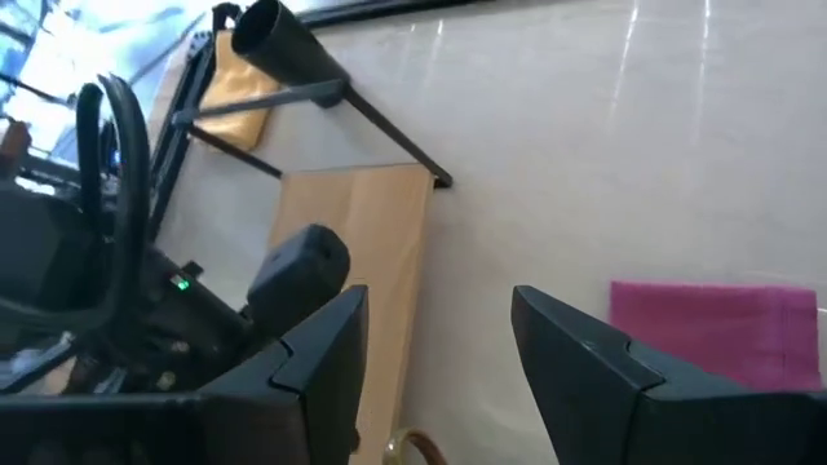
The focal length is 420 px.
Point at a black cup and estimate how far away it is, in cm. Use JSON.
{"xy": [279, 47], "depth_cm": 44.3}
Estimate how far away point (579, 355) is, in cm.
7.5
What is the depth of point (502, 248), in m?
0.384
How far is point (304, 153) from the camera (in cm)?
55.2
